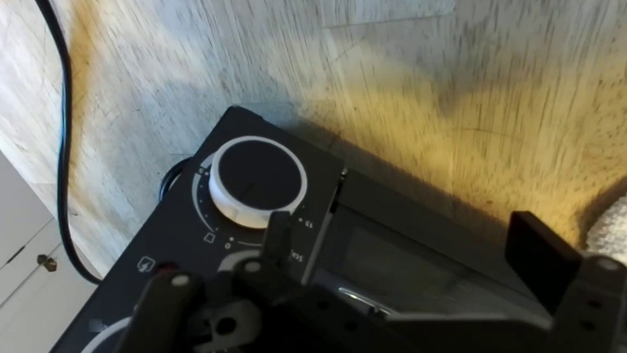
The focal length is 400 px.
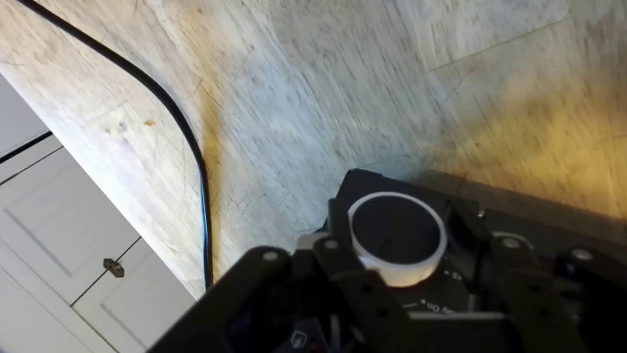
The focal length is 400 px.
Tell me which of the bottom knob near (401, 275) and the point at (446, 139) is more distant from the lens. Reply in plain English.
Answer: The point at (446, 139) is further away.
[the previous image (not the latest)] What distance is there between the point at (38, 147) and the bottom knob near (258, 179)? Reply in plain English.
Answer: Looks like 10.2 inches.
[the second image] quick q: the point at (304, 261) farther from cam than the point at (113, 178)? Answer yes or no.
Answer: no
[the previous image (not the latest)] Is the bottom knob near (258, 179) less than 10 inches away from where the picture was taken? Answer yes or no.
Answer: yes
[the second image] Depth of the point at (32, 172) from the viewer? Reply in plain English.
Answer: Maybe 47.5 inches.
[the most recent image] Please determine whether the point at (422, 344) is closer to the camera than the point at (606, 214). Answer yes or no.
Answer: yes
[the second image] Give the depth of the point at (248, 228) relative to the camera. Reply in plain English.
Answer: 13.0 inches, roughly.
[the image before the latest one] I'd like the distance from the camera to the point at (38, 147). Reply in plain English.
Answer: Close to 13.4 inches.
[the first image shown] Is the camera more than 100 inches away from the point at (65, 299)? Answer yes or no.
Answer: no
